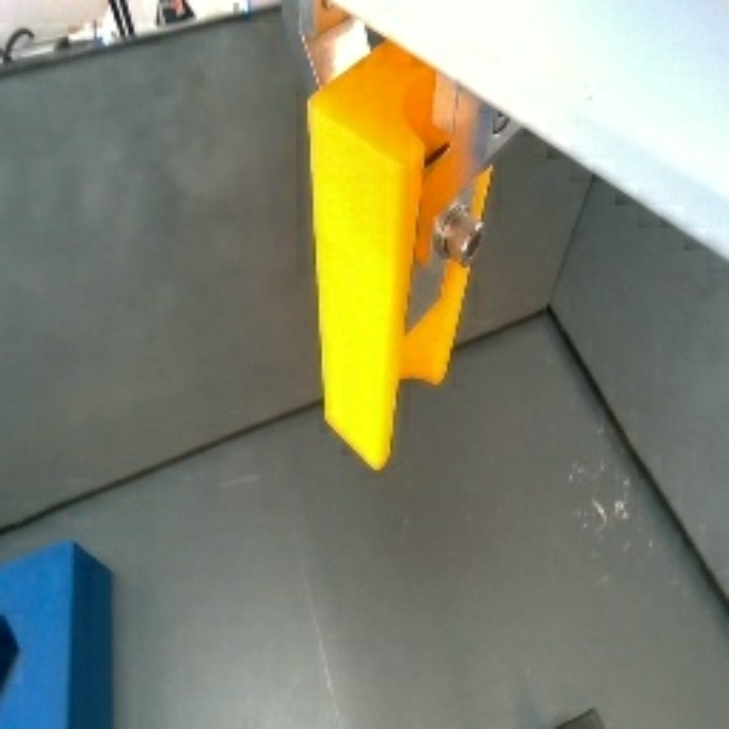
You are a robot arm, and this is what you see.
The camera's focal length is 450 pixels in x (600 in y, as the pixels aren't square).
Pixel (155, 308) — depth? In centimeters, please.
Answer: Around 31.2 centimeters.
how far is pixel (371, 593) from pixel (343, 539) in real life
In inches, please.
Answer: Around 1.3 inches.
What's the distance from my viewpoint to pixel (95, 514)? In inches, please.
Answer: Around 12.7 inches.
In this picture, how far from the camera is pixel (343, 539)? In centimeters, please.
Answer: Around 31.2 centimeters.
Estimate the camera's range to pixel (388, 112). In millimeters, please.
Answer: Around 104 millimeters.
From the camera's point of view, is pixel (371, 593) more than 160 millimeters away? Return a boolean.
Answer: True
